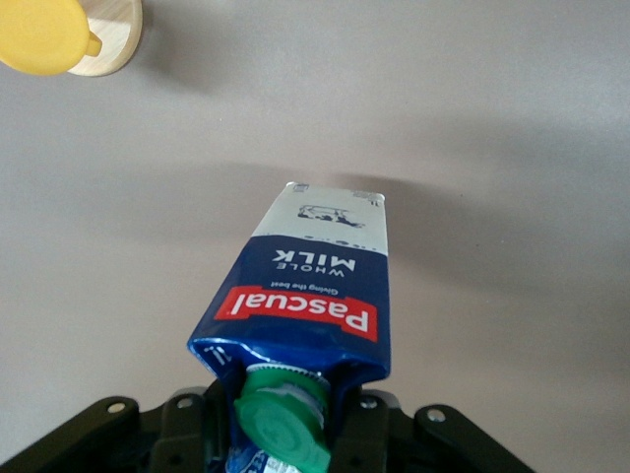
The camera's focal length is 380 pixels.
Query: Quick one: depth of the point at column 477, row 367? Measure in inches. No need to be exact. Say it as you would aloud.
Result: Eighteen inches.
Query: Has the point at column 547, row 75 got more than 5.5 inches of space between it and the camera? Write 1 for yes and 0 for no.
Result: 1
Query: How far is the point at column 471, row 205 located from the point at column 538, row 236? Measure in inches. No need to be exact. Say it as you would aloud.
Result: Three inches.
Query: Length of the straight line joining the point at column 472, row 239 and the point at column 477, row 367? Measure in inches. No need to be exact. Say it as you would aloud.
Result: Six inches.
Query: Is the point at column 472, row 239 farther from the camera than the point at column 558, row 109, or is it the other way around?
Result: The point at column 472, row 239.
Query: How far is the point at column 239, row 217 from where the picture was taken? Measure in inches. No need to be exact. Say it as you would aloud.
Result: Seventeen inches.
